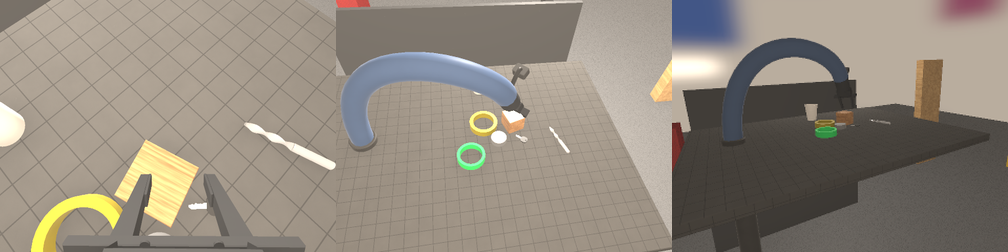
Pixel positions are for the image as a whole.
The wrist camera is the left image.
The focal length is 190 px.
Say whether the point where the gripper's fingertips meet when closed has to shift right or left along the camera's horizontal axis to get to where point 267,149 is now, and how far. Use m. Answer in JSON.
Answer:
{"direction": "right", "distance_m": 0.128}

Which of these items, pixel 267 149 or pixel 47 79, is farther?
pixel 47 79

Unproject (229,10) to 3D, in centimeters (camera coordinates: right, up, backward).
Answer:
(10.5, 19.7, -31.9)

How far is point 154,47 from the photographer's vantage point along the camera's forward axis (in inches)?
11.69

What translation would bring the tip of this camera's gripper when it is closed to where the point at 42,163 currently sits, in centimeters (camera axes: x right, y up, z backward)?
(-17.3, -0.2, -8.1)

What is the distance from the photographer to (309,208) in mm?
237

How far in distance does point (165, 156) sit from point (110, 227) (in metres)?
0.120

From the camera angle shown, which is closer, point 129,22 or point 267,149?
point 267,149

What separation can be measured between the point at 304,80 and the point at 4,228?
1.484 feet

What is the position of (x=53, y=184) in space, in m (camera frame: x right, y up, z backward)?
(-0.146, -0.075, -0.239)

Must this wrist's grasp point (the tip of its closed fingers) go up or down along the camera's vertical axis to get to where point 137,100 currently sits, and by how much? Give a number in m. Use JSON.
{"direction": "up", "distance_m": 0.085}

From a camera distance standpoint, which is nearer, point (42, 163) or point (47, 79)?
point (42, 163)

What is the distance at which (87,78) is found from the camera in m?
0.280

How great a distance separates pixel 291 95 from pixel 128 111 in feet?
0.795

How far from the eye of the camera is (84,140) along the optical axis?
255 mm

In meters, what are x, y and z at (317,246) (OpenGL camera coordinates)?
(0.180, -0.145, -0.226)

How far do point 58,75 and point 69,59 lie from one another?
3.1 cm

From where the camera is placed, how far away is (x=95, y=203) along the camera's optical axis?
212mm

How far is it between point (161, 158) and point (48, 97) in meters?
0.200

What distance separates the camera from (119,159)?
249mm

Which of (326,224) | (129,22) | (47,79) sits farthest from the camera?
(129,22)

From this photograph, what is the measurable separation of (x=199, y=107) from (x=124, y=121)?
109mm

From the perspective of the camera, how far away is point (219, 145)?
0.256 metres

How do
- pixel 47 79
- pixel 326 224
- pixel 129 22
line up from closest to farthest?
pixel 326 224, pixel 47 79, pixel 129 22

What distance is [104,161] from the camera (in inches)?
9.76

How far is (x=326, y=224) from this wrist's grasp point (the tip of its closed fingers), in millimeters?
214

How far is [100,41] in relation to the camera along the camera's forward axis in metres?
0.298
